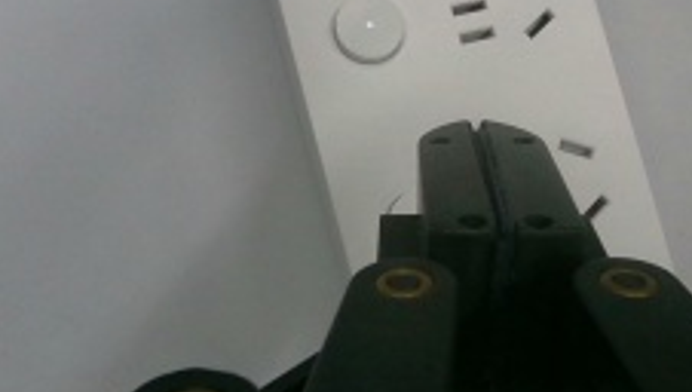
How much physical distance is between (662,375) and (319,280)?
111 mm

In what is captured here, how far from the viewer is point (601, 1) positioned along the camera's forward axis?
175 mm

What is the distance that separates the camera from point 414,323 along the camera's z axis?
0.070 metres

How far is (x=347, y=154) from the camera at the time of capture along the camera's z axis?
0.453 ft

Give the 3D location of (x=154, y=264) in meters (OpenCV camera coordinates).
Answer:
(-0.045, 0.016, 0.165)

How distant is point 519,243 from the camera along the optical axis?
0.268ft

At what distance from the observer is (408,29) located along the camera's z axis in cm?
14.1

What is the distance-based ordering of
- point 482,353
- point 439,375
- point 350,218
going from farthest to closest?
point 350,218 > point 482,353 > point 439,375

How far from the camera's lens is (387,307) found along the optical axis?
0.239 ft

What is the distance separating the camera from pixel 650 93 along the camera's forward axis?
0.563 feet

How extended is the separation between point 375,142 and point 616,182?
0.174 ft

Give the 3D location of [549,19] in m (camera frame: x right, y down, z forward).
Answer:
(0.045, -0.039, 0.142)

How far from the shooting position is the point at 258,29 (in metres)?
0.172

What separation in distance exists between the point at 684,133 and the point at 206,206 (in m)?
0.126

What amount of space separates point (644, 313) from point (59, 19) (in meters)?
0.155

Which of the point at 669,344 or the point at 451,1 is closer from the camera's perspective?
the point at 669,344

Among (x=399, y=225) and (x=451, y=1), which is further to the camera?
(x=451, y=1)

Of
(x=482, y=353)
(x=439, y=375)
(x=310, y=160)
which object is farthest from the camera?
(x=310, y=160)

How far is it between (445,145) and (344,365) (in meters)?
0.055

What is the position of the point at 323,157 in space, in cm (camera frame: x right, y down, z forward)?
(-0.4, -0.8, 13.8)

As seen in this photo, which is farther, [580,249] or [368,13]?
[368,13]

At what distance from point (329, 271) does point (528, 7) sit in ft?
0.254

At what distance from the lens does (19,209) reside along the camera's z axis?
6.54 inches
